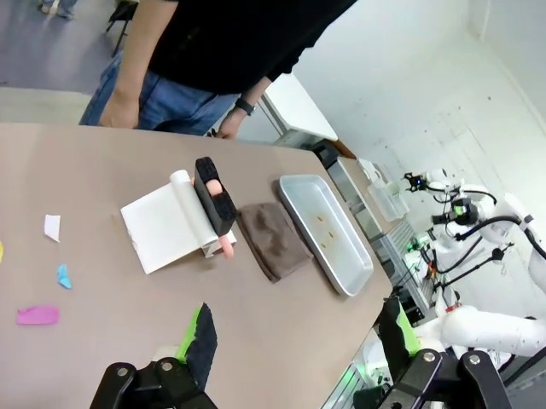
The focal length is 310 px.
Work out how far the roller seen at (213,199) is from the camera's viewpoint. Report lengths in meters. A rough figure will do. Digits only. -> 0.3
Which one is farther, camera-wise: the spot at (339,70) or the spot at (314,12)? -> spot at (339,70)
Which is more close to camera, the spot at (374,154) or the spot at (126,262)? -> spot at (126,262)
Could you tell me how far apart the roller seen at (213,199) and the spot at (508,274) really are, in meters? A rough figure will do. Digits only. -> 3.7
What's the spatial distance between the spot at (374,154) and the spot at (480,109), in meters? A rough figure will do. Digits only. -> 1.4
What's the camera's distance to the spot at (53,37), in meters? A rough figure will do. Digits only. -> 1.4
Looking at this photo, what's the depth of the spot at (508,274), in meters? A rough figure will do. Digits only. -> 2.8
